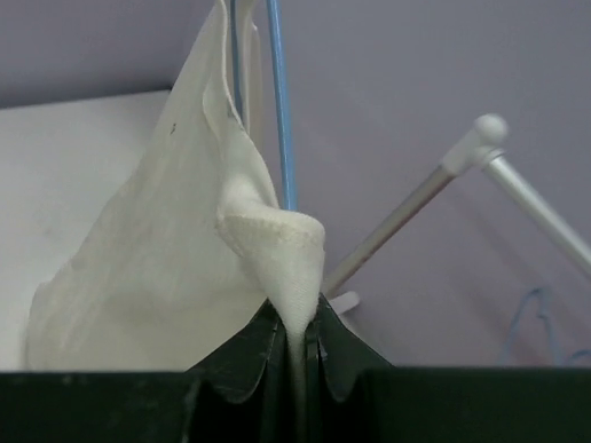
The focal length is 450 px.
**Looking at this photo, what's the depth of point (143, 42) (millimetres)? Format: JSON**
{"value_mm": 919}

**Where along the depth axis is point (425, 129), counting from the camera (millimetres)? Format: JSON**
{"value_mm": 652}

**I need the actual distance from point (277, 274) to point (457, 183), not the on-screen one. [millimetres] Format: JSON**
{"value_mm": 582}

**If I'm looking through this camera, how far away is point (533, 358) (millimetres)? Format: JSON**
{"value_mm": 641}

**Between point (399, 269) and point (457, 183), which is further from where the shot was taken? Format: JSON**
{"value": "point (399, 269)"}

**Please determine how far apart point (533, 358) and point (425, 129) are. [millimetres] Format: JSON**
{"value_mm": 366}

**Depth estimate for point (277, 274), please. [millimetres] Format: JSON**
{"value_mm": 118}

